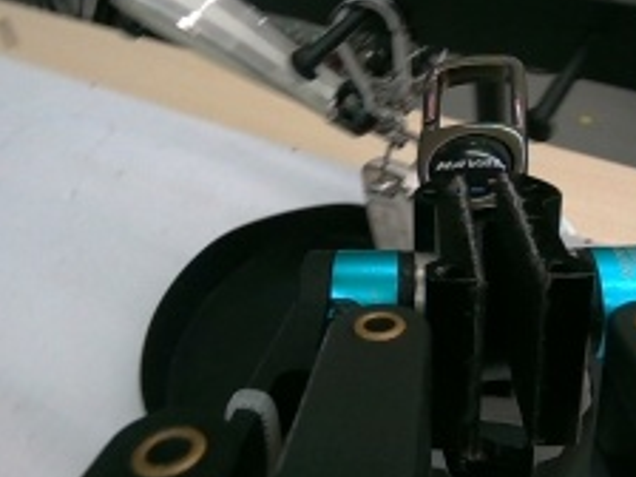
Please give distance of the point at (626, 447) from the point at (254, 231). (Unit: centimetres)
28.8 centimetres
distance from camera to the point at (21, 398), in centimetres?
34.1 centimetres
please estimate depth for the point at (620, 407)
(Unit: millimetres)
67 millimetres
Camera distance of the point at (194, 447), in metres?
0.060 metres
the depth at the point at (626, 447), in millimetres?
67 millimetres
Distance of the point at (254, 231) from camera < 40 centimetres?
yes
